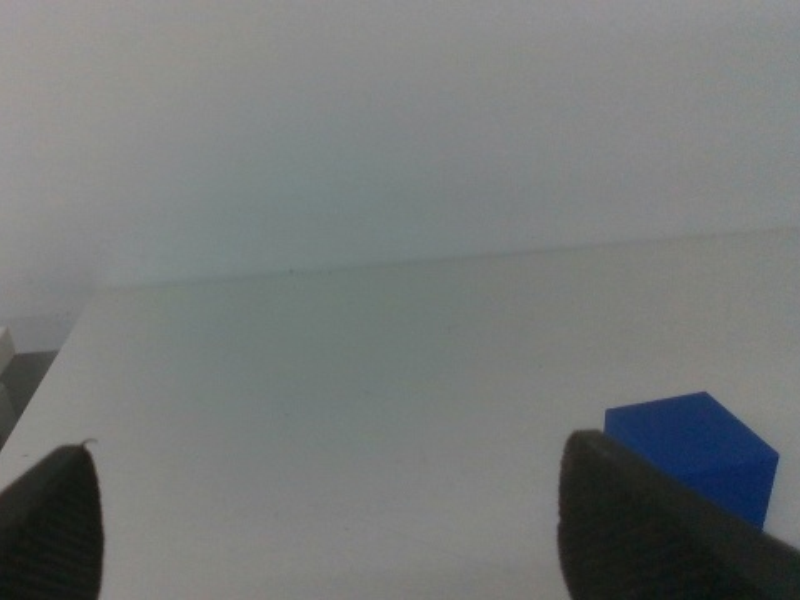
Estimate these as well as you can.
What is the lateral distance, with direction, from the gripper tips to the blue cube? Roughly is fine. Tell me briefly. 16cm right to line up with the blue cube.
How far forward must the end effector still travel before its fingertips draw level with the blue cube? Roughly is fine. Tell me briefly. 19cm from the fingertips.
